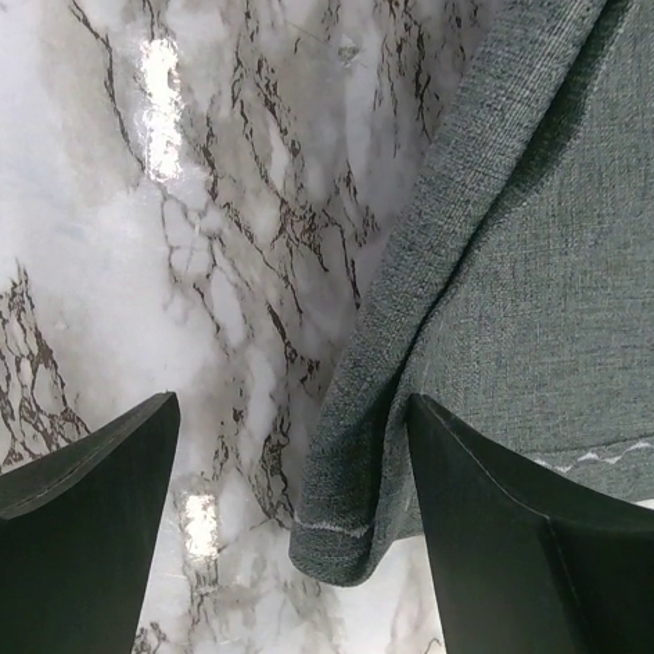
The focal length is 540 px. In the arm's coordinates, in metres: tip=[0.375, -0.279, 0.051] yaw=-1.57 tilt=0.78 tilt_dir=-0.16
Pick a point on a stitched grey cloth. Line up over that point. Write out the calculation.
Stitched grey cloth: pixel (563, 291)
Where the gripper would land: (282, 387)
Error right in the image ≈ 0.101 m
Error up in the image ≈ 0.030 m
Image right, in the arm's axes = (cos(yaw), sin(yaw)) = (cos(-1.57), sin(-1.57)) = (0.001, -1.000)
Image up, in the arm's axes = (-sin(yaw), cos(yaw)) = (1.000, 0.001)
Move = error right × image right + error up × image up = 0.101 × (0.001, -1.000) + 0.030 × (1.000, 0.001) = (0.030, -0.101) m
Target = tip + move = (0.375, -0.279) + (0.030, -0.101) = (0.405, -0.380) m
Length of the move = √(0.030² + (-0.101)²) = 0.105 m
Lined up before the move (within 0.02 m)? 0.105 ≥ 0.02, so no
